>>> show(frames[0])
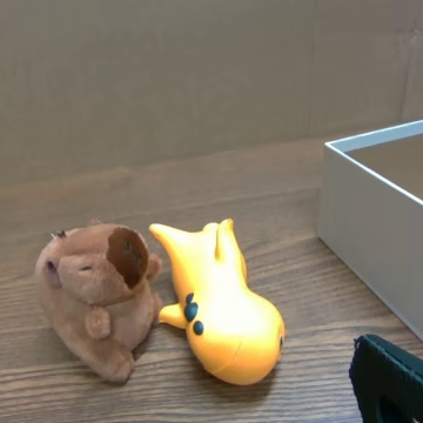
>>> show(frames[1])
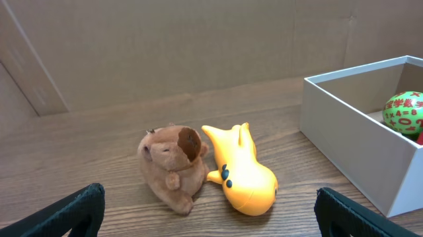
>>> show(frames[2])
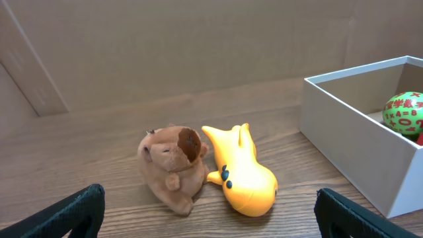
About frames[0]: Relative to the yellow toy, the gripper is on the left.
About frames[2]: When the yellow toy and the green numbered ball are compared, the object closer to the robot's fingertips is the yellow toy.
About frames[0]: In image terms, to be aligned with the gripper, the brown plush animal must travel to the right.
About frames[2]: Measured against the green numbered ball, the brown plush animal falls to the left in the image.
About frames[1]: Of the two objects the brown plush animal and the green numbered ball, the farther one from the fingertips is the green numbered ball.
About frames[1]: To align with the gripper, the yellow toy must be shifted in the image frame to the left.
